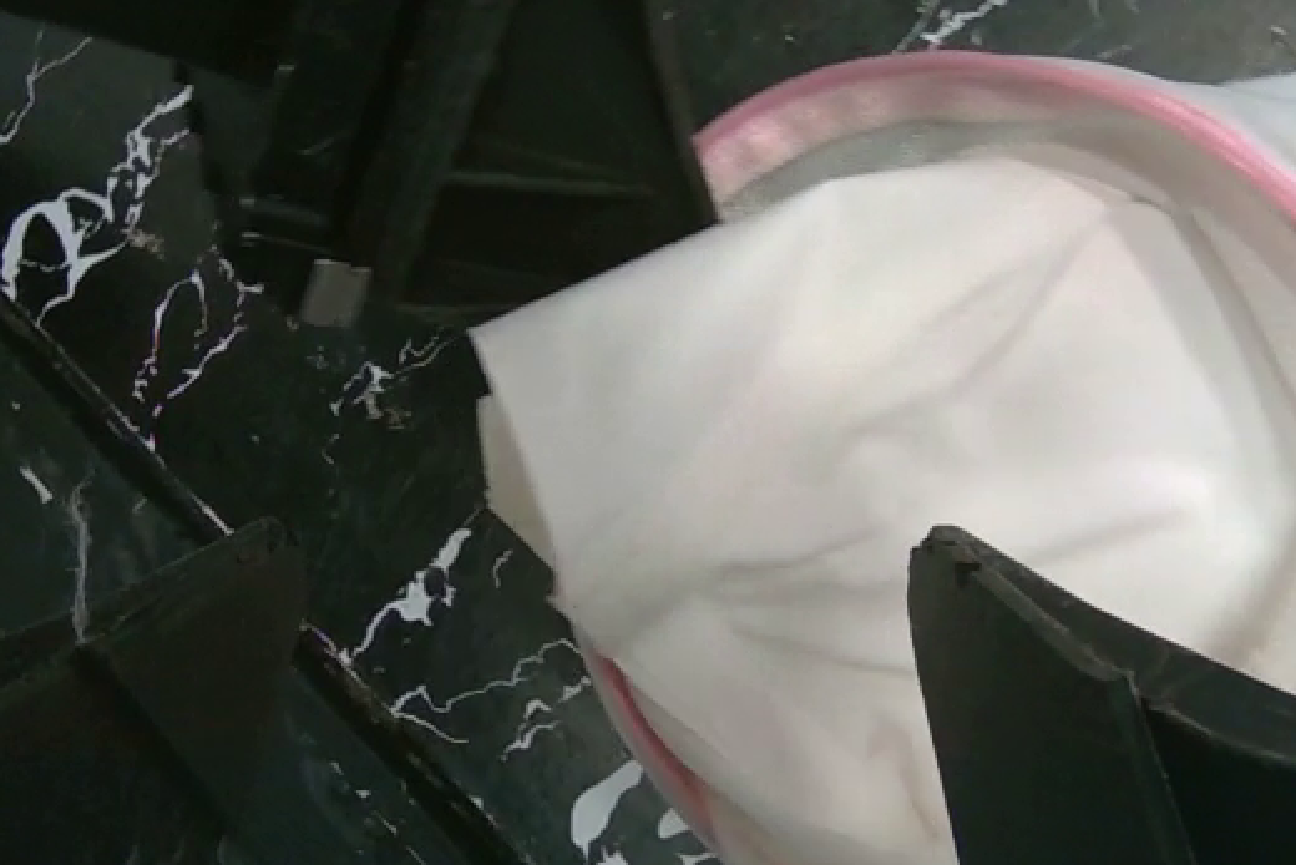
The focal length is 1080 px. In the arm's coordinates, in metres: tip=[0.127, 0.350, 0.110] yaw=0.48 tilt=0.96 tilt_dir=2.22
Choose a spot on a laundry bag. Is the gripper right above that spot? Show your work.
Laundry bag: at (1215, 335)
Going straight down, the gripper lands at: (625, 542)
Offset right in the image ≈ 0.091 m
Offset up in the image ≈ 0.032 m
Image right, in the arm's axes = (cos(yaw), sin(yaw)) = (cos(0.48), sin(0.48)) = (0.887, 0.462)
Image up, in the arm's axes = (-sin(yaw), cos(yaw)) = (-0.462, 0.887)
Move = offset right * image right + offset up * image up = 0.091 * (0.887, 0.462) + 0.032 * (-0.462, 0.887) = (0.066, 0.070) m
Goal = tip + move = (0.127, 0.350) + (0.066, 0.070) = (0.193, 0.420) m
Distance to move = sqrt(0.066^2 + 0.070^2) = 0.096 m
Lined up (within 0.02 m)? 0.096 >= 0.02, so no
